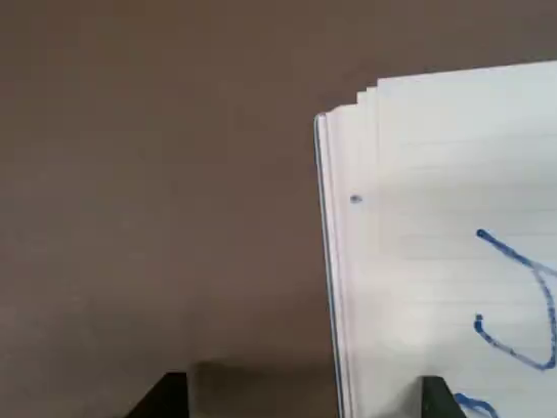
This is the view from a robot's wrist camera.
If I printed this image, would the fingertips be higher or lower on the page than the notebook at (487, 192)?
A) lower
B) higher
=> A) lower
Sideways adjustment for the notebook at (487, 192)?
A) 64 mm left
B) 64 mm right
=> B) 64 mm right
